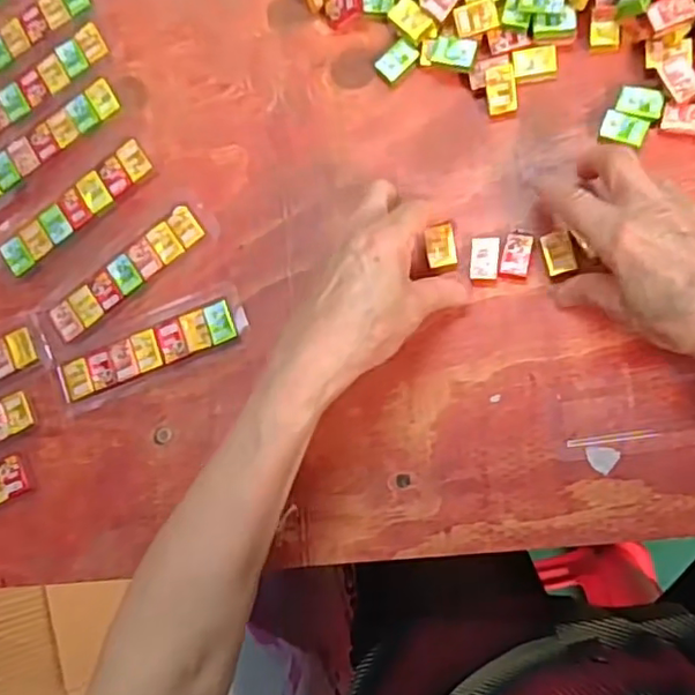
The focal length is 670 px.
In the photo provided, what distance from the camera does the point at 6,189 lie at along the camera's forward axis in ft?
1.621

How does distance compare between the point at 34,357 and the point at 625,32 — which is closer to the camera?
the point at 625,32

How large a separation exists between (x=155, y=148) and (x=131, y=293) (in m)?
0.100

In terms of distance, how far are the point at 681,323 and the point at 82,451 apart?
1.214ft

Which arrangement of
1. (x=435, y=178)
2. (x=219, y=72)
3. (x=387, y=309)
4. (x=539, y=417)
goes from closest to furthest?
(x=387, y=309), (x=539, y=417), (x=435, y=178), (x=219, y=72)

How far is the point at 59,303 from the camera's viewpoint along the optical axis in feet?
1.529

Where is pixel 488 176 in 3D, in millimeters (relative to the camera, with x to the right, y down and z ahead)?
(89, -104, 426)

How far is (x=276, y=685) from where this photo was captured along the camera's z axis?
0.529m

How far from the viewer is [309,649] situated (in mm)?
620

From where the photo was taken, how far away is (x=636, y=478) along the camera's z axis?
0.372 meters

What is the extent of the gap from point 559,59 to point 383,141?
0.116 m

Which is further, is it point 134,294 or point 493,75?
point 134,294

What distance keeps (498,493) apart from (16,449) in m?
0.319

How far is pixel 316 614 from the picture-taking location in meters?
0.631

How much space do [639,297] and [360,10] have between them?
0.259 m

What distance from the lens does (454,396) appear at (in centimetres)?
40.1

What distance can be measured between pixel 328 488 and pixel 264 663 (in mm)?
209

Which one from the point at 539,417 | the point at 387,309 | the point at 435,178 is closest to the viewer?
the point at 387,309

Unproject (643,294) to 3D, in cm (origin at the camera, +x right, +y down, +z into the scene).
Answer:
(14.6, -2.4, 32.7)

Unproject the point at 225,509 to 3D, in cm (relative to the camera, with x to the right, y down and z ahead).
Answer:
(-5.9, 8.0, 32.4)

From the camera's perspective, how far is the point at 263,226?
1.475ft

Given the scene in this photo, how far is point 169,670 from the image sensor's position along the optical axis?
1.013ft

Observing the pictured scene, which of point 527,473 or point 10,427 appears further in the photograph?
point 10,427
